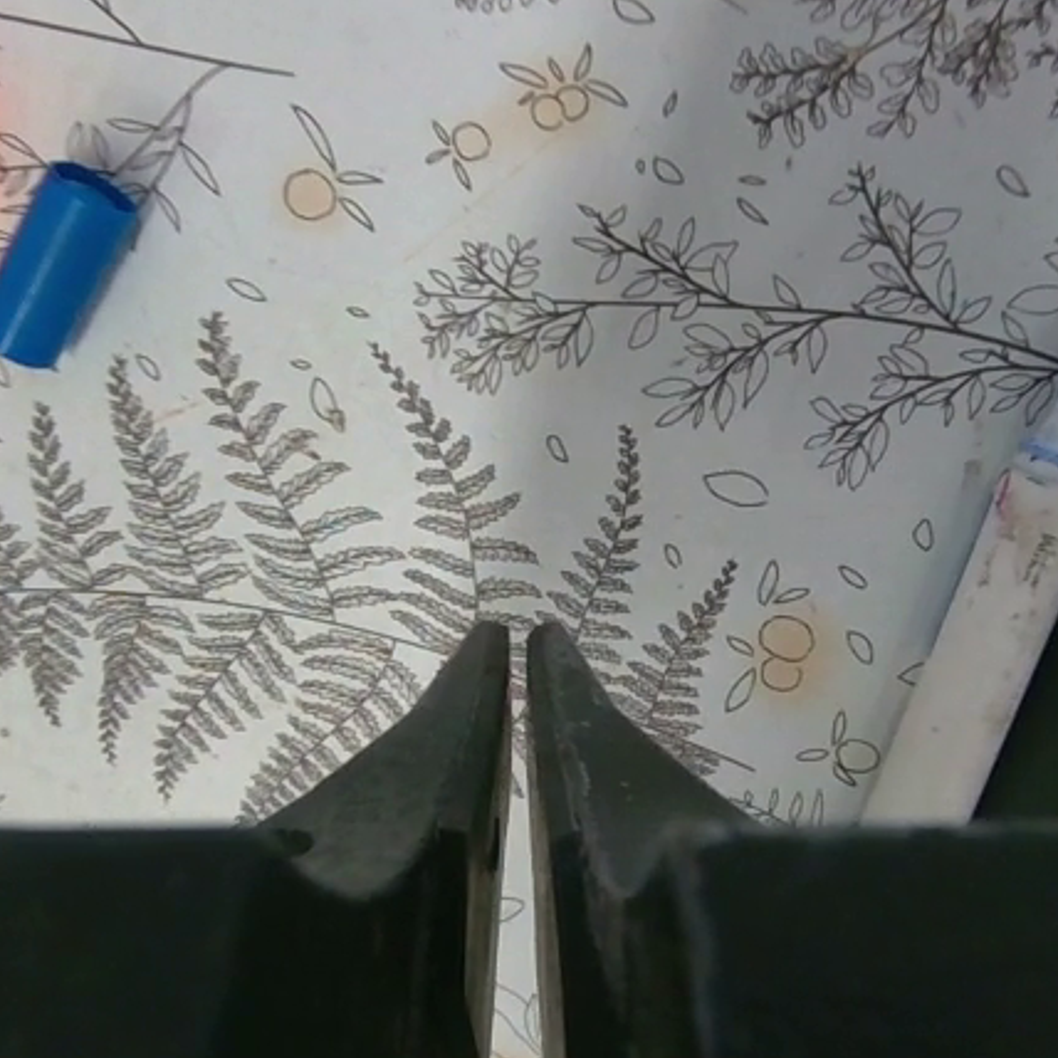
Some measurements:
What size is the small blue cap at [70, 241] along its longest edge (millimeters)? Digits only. 33
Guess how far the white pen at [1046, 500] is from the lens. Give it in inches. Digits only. 6.0
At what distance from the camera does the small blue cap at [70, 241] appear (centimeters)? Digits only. 16.7
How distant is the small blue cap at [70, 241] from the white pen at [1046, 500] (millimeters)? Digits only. 152
